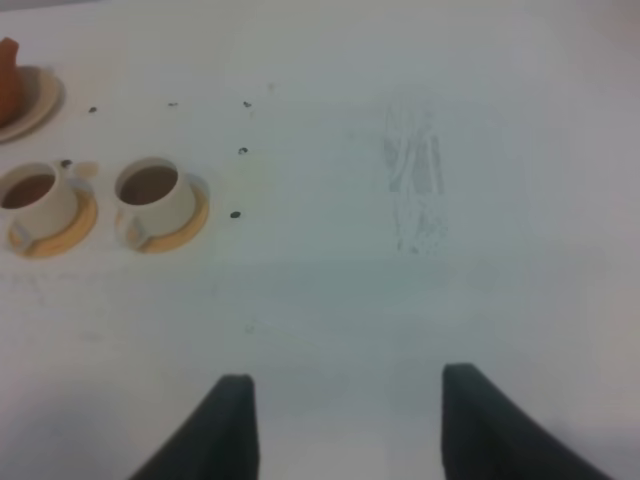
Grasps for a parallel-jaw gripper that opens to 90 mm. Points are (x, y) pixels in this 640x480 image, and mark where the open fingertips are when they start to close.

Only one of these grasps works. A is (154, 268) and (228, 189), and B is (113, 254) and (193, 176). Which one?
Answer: B

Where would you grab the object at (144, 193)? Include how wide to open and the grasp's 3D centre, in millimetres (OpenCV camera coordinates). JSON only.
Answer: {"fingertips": [[106, 235], [207, 189]], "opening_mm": 83, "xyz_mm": [-124, -25, 468]}

